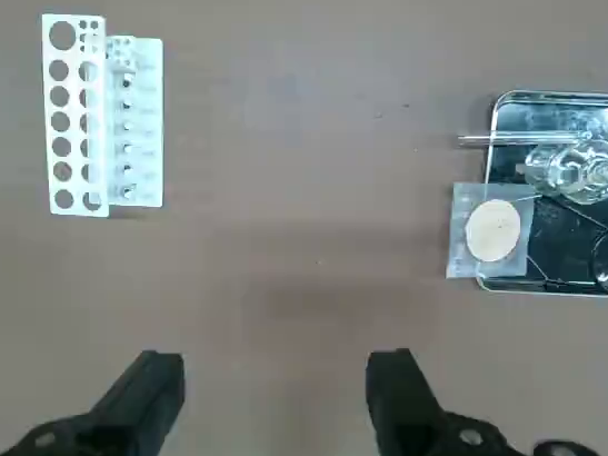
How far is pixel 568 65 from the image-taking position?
21.19 inches

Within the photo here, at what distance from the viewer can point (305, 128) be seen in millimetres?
567

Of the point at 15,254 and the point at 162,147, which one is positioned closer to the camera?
the point at 162,147

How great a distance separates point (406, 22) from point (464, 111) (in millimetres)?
135

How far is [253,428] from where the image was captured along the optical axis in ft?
2.143

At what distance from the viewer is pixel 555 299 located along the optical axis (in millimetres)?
596

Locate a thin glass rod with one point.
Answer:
[501, 139]

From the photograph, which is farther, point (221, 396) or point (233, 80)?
point (221, 396)

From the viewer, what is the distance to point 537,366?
61.6 cm

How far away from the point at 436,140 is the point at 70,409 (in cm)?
67.0

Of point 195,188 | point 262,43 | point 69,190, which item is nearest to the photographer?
point 69,190

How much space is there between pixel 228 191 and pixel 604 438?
0.658m

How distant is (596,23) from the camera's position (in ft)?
1.731

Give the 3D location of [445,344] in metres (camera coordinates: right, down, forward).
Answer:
(0.202, 0.166, 0.615)

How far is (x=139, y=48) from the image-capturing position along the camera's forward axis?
0.549 metres

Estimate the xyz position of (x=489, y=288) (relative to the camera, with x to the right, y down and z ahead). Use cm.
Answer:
(25.0, 8.1, 57.6)

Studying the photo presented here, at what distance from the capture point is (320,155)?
1.878ft

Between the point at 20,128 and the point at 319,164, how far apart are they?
0.410m
